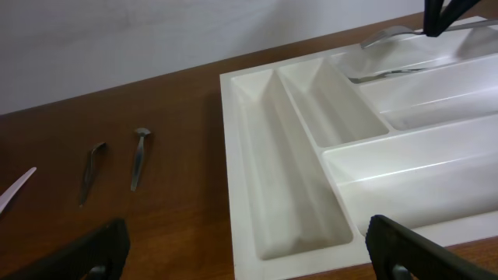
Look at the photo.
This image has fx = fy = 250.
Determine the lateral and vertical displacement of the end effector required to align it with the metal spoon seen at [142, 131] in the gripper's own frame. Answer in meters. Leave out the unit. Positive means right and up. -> [-0.182, -0.102]
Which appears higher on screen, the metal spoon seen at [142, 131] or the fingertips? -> the metal spoon seen at [142, 131]
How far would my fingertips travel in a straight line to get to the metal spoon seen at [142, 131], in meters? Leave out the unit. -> 0.380
